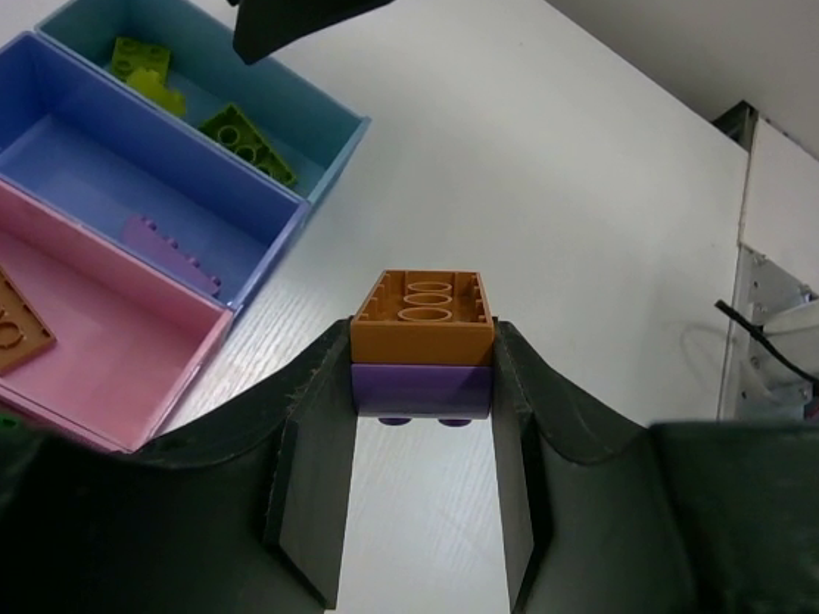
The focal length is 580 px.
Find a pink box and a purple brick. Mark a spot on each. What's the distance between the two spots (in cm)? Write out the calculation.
Pink box: pixel (136, 333), depth ~ 32.3 cm
Purple brick: pixel (388, 389), depth ~ 13.0 cm
Gap in the image plane ~ 16.3 cm
Depth gap = 32.3 - 13.0 = 19.3 cm
Total distance = sqrt(gap in the image plane**2 + depth gap**2) = sqrt(16.3**2 + 19.3**2) = 25.3 cm
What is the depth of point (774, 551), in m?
0.029
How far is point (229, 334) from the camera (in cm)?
34.6
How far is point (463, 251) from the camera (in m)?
0.440
